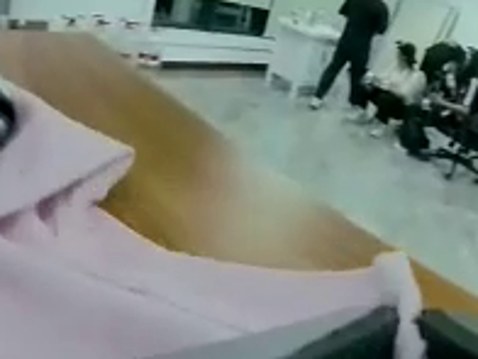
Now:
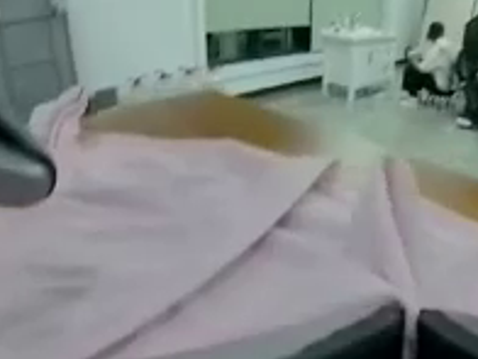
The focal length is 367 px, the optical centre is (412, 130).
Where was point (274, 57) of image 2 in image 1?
[223, 33]
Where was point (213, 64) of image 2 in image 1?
[157, 24]
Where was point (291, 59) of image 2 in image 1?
[239, 40]
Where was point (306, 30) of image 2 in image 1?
[264, 14]
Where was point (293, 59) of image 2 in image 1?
[242, 40]
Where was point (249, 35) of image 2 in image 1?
[205, 4]
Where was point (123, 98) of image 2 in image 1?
[54, 36]
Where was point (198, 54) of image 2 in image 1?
[145, 10]
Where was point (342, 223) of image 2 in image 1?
[109, 286]
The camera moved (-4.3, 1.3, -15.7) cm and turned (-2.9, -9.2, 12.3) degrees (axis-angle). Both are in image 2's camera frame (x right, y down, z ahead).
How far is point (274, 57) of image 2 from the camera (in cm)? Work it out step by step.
Match in image 1: (223, 33)
Lens distortion: too large to triangulate
Estimated depth ≈ 449.6 cm
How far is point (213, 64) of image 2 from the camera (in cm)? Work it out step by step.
Match in image 1: (157, 24)
Lens distortion: too large to triangulate
Estimated depth ≈ 386.0 cm
